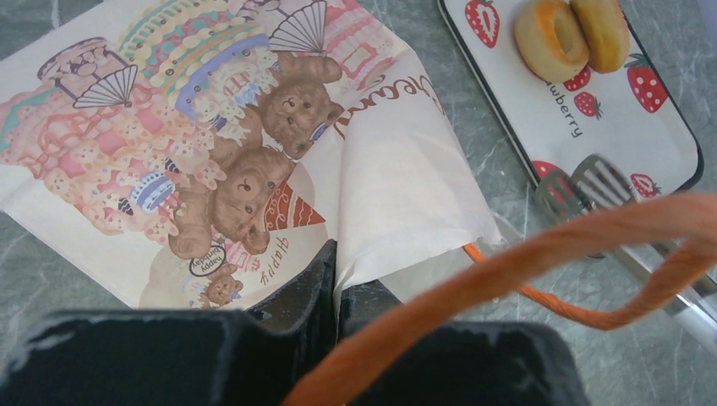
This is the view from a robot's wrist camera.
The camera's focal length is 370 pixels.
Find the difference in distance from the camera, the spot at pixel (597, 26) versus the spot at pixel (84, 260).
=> Roughly 12.9 cm
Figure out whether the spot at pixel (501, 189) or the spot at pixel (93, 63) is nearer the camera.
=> The spot at pixel (93, 63)
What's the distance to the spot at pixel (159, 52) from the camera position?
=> Roughly 26.4 cm
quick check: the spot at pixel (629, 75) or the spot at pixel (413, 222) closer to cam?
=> The spot at pixel (413, 222)
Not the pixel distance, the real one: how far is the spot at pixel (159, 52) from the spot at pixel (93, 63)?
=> Roughly 4.9 cm
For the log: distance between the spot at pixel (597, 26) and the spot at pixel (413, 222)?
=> Roughly 39.2 cm
